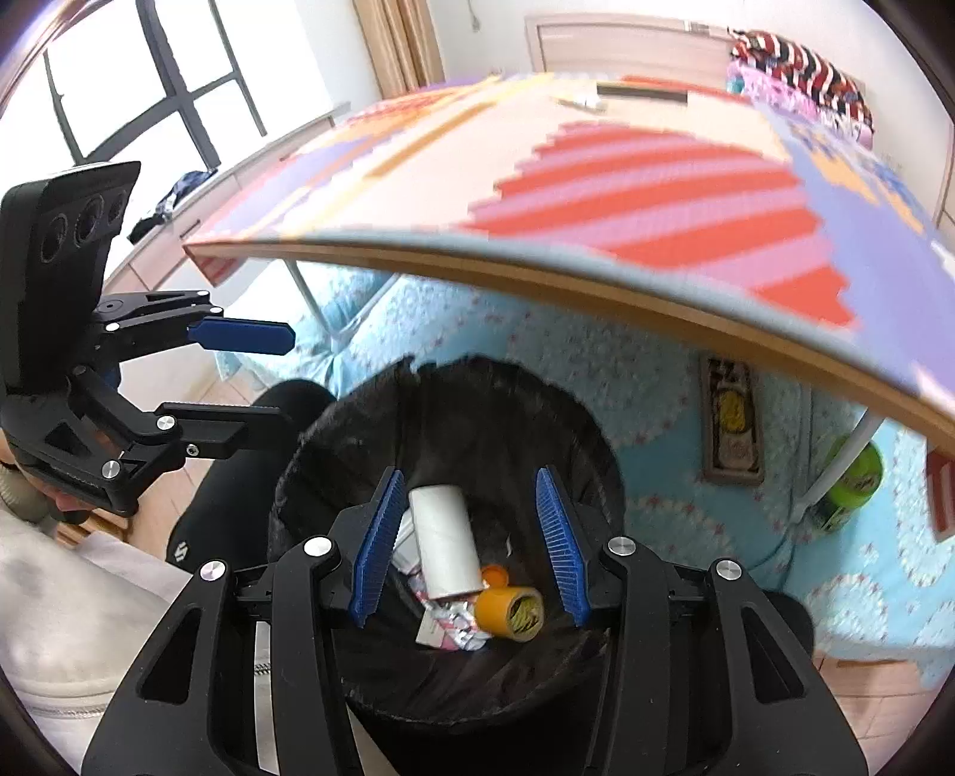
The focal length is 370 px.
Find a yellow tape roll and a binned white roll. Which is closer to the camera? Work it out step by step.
Yellow tape roll: at (508, 612), depth ≈ 25.2 cm
Binned white roll: at (439, 510), depth ≈ 32.7 cm
Depths: 25.2 < 32.7
Closer to the camera: yellow tape roll
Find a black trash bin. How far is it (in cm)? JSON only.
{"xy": [472, 424], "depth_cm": 26.4}
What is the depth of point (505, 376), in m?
0.228
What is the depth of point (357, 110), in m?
1.370
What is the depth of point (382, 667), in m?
0.198
